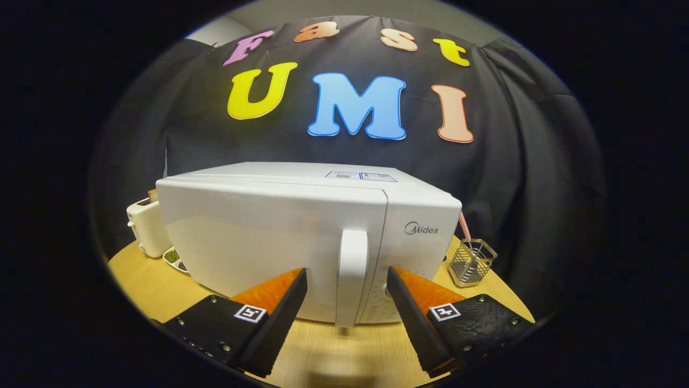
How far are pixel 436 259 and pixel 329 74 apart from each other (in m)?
0.716

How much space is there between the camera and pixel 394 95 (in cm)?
50.5

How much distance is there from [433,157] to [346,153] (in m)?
0.305

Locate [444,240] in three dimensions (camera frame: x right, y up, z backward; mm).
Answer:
(88, -42, -142)

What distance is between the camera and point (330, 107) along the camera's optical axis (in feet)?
1.749

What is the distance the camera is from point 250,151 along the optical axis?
578 mm

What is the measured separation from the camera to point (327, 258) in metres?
0.150

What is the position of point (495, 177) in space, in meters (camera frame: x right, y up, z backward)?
(0.546, 0.100, -0.485)

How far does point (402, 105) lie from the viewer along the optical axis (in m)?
0.514

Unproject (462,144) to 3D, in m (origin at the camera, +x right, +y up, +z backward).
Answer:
(0.421, 0.242, -0.526)

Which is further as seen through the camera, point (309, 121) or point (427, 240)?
point (309, 121)

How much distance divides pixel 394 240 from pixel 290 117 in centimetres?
61.4

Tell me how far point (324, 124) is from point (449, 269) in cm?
62.5

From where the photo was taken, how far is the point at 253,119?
54.5cm

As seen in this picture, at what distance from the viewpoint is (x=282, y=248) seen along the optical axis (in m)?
0.149

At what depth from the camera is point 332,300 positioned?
0.574ft

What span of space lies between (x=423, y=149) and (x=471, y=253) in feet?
1.386

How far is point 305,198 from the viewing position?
0.132m

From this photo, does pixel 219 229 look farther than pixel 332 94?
No

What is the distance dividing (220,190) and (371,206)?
136mm
